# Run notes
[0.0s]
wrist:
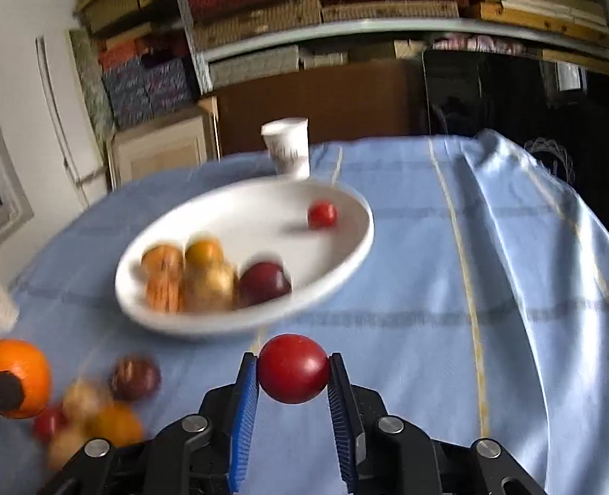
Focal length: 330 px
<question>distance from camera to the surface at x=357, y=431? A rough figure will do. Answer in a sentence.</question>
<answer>The depth is 7 cm.</answer>
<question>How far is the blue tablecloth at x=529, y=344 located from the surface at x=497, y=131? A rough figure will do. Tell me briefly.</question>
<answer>About 114 cm apart.</answer>
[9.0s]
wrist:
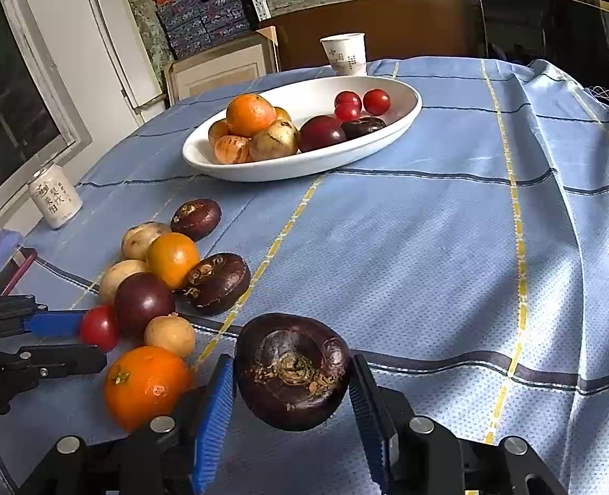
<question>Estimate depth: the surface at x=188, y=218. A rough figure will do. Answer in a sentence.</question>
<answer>It's roughly 24 cm from the lens.</answer>
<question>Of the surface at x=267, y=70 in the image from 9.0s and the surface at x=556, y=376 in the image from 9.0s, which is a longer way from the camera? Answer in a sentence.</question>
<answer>It's the surface at x=267, y=70 in the image from 9.0s.</answer>
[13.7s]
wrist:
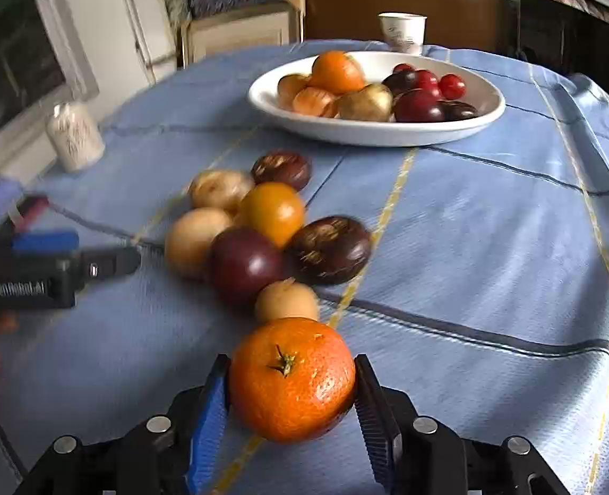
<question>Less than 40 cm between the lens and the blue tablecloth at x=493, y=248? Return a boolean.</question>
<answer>True</answer>
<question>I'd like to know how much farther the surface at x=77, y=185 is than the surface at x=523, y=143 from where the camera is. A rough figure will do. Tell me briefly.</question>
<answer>6 cm, approximately.</answer>
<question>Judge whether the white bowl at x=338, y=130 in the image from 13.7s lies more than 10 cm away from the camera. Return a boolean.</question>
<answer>True</answer>
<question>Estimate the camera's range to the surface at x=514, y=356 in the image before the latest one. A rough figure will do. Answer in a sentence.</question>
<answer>That's 12 cm.</answer>
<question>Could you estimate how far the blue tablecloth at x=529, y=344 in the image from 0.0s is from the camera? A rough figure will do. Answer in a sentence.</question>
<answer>Its depth is about 17 cm.</answer>
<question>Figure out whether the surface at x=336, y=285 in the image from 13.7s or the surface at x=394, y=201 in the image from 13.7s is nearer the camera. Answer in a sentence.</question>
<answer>The nearer one is the surface at x=336, y=285 in the image from 13.7s.</answer>
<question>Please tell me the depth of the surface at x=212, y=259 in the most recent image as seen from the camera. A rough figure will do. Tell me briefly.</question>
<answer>Maybe 15 cm.</answer>
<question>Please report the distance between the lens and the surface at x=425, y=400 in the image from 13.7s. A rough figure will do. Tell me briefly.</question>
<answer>12 cm.</answer>
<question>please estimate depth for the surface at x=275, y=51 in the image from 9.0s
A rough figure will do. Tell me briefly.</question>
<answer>122 cm or so.</answer>
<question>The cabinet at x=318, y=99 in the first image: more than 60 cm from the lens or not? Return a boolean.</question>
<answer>True</answer>
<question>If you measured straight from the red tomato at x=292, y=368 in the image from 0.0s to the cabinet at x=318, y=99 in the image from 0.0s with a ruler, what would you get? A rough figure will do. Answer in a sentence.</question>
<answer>It comes to 128 cm.</answer>
